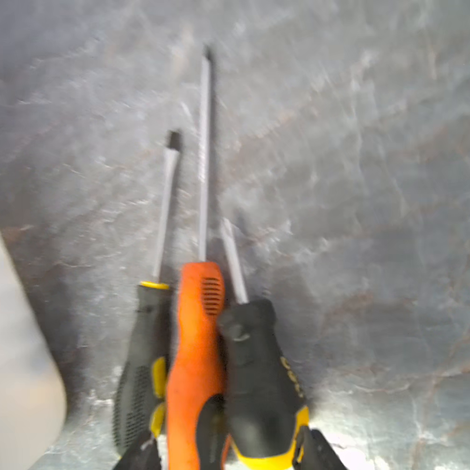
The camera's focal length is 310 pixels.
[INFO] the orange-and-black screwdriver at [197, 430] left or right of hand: Left
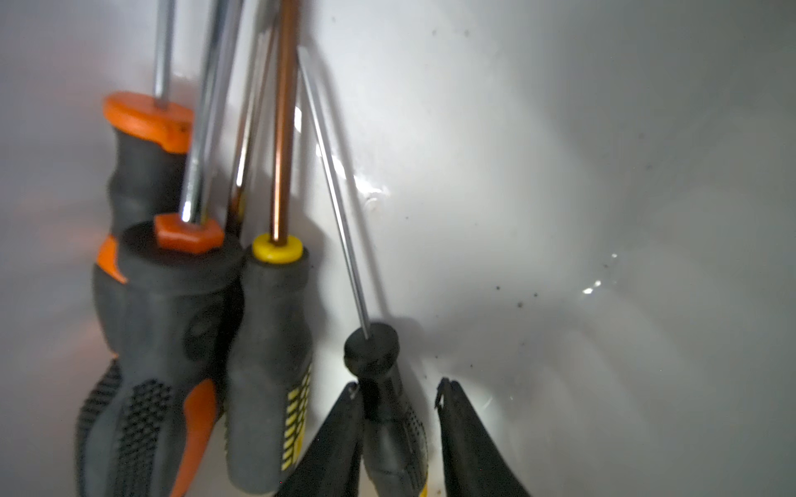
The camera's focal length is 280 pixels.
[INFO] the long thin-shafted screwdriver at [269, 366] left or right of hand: Left
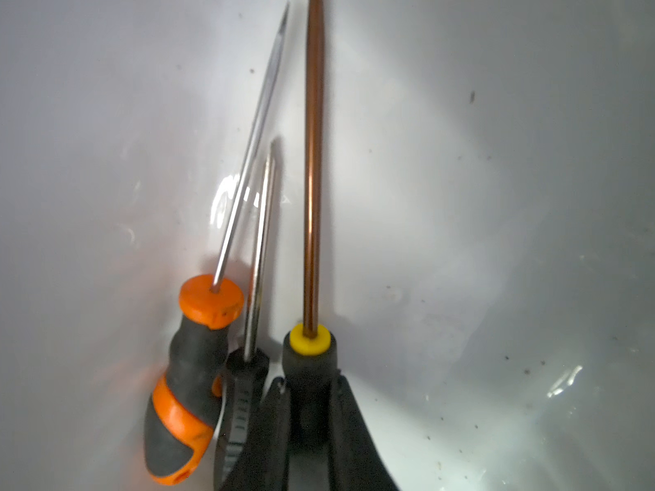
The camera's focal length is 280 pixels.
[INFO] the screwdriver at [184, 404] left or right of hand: Left
